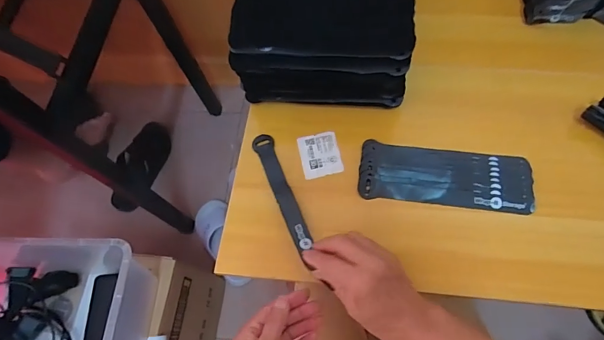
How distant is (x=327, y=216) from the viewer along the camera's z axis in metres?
0.430

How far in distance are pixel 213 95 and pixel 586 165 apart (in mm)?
878

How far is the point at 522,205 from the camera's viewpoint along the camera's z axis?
402mm

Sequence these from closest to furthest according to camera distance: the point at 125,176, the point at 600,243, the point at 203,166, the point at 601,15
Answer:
the point at 600,243
the point at 601,15
the point at 125,176
the point at 203,166

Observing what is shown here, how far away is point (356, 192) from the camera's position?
1.437 feet

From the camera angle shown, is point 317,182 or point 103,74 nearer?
point 317,182

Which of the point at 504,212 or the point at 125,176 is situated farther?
the point at 125,176

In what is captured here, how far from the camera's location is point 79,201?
1120 millimetres

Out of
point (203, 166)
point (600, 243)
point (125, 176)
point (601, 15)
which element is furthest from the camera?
point (203, 166)

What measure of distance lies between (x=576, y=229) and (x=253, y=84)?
414 millimetres

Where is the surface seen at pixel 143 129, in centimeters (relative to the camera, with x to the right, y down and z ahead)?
(-47.4, -12.3, 115.8)

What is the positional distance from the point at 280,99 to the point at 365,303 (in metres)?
0.268

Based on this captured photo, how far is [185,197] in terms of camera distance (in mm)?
1034

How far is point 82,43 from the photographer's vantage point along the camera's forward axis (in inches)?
23.04

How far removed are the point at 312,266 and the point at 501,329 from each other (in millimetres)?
636

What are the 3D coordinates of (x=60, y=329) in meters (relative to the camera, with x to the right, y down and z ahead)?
(-0.389, 0.259, 0.633)

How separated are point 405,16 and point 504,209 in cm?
25.3

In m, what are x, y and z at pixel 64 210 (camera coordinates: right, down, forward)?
(-0.655, 0.113, 1.085)

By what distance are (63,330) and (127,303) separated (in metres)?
0.201

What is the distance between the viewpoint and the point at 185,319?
71.7 centimetres

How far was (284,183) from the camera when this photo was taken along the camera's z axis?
0.448 meters

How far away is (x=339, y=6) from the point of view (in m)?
0.453
